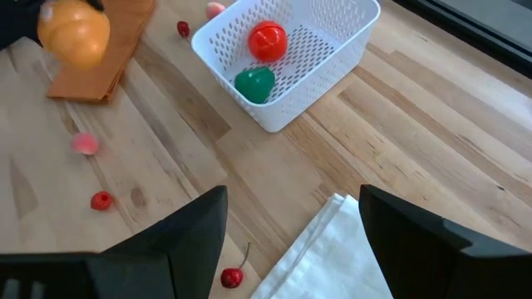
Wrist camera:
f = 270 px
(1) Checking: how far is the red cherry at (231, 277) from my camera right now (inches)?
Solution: 11.2 in
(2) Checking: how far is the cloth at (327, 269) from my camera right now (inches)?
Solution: 10.9 in
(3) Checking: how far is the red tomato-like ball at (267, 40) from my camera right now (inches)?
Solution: 14.3 in
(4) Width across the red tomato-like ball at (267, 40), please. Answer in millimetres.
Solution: 53 mm
